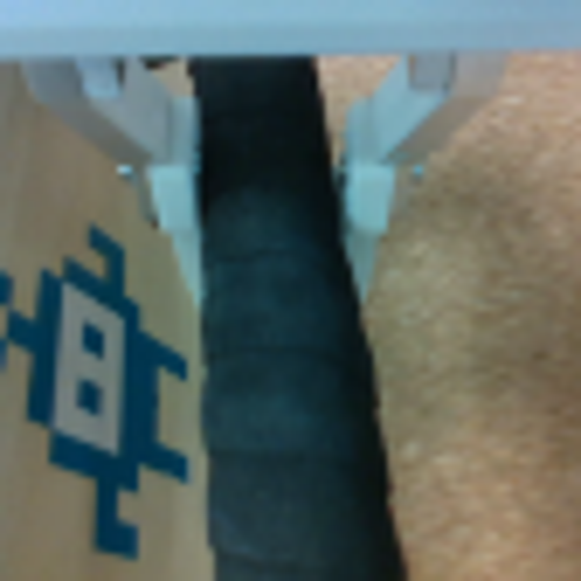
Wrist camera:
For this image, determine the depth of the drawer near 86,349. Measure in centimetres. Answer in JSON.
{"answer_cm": 16.1}
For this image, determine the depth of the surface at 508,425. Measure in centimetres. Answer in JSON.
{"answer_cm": 25.5}
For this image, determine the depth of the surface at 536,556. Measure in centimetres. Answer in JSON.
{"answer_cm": 23.5}
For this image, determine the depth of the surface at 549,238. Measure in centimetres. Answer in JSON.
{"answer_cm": 27.7}
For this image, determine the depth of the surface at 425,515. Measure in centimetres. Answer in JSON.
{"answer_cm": 25.6}
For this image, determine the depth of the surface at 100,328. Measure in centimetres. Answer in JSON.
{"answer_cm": 16.7}
